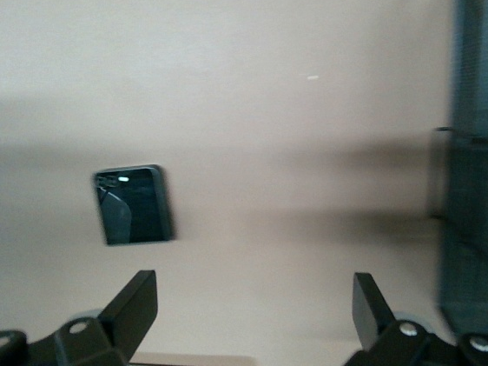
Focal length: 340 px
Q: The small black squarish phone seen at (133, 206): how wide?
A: 7.7 cm
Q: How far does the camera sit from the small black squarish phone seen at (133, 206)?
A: 35.5 cm
